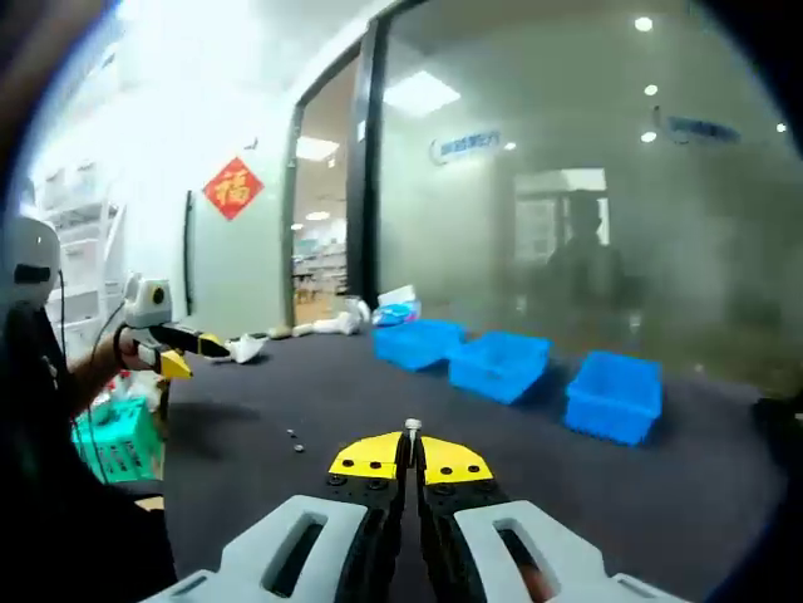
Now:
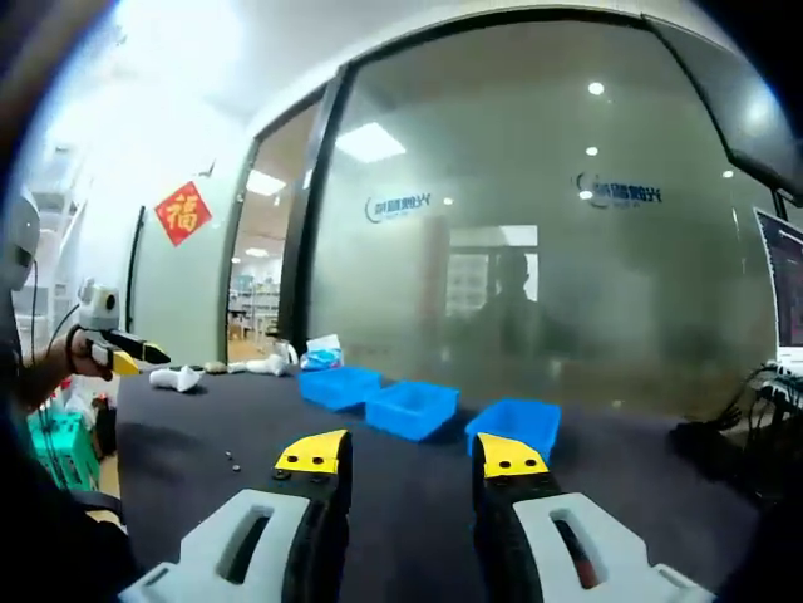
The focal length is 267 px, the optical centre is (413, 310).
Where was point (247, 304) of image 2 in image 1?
[313, 267]
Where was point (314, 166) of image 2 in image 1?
[365, 120]
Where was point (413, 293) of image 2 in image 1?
[489, 238]
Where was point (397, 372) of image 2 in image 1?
[476, 324]
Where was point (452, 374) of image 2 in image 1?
[529, 325]
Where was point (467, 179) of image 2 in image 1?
[533, 115]
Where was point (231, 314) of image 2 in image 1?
[297, 279]
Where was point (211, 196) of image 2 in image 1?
[260, 167]
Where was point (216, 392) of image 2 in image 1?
[281, 359]
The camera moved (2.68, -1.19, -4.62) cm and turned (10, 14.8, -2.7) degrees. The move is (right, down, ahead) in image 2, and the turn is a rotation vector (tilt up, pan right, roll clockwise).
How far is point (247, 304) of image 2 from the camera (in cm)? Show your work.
Same point in image 1: (313, 267)
Lens distortion: too large to triangulate
Depth ~ 157.8 cm
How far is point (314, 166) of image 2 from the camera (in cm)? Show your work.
Same point in image 1: (365, 120)
Lens distortion: too large to triangulate
Depth ~ 95.3 cm
